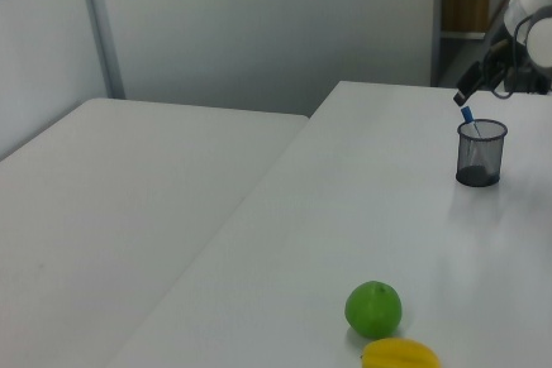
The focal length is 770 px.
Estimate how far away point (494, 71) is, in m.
1.305
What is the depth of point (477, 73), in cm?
127.9
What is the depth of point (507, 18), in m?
1.225
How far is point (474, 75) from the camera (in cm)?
128.6
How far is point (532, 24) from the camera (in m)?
1.095
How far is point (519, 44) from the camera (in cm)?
124.2
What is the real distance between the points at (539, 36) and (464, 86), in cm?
24.3
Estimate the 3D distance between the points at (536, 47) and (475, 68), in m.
0.196
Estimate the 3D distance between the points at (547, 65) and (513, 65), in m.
0.187
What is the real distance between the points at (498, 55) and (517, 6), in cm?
8.8
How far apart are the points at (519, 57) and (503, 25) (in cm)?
5.7
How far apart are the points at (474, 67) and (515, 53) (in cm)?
6.9
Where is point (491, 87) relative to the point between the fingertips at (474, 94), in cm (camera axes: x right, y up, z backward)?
3.6, 1.5, -1.5
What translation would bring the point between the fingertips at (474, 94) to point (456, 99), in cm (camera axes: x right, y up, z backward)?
-3.9, -1.8, 3.5
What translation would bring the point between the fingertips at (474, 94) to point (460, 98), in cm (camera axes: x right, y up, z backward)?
-3.4, -1.8, 4.4
